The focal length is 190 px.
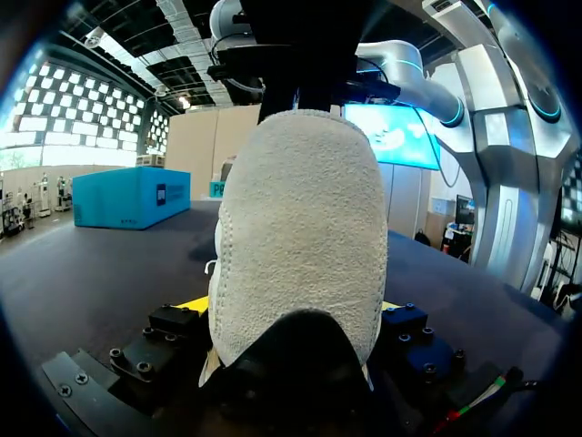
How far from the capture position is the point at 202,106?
17.221 ft

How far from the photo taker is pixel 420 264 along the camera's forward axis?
0.849 feet

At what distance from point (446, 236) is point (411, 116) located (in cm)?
152.8

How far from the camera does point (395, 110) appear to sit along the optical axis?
1.50 m

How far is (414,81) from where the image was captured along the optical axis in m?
0.30

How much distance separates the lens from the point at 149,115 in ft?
14.87

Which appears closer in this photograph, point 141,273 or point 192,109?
point 141,273

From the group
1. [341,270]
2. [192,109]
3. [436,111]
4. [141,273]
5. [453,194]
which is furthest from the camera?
[192,109]

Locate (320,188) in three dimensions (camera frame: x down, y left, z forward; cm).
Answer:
(-1.0, -0.9, 5.7)

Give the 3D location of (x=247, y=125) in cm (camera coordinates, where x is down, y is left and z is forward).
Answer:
(-124.9, 53.0, 219.2)

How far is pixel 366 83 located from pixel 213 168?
2.54 meters

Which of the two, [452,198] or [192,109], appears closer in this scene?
[452,198]

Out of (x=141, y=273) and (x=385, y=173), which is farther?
(x=385, y=173)

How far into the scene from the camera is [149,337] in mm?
48

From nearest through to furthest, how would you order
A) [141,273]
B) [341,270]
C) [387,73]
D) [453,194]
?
1. [341,270]
2. [141,273]
3. [387,73]
4. [453,194]

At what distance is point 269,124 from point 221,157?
2532mm

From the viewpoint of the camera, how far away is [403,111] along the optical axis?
1448 mm

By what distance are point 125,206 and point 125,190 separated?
35mm

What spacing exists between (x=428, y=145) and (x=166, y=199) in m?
2.03

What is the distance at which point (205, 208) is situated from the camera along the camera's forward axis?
702mm

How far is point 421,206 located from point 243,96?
5785 mm

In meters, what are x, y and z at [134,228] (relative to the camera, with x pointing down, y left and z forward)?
(0.011, 0.351, 0.331)

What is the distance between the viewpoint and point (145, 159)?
3.14 m
